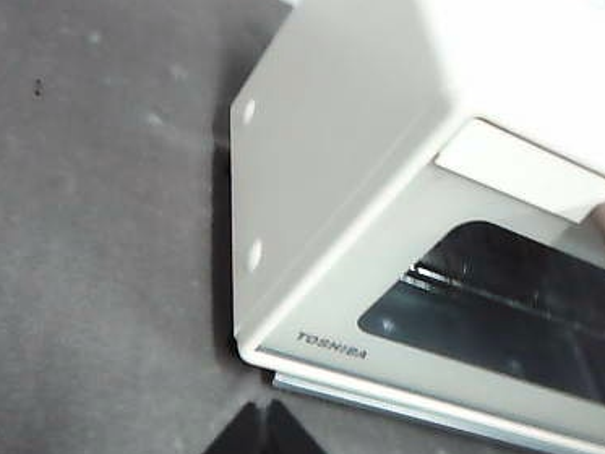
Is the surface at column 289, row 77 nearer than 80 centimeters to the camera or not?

yes

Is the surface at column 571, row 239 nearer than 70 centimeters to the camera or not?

yes

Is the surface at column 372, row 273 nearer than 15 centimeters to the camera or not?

no

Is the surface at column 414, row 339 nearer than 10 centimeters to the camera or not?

no

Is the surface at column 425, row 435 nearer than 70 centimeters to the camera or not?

yes

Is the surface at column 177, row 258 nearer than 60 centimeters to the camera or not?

yes

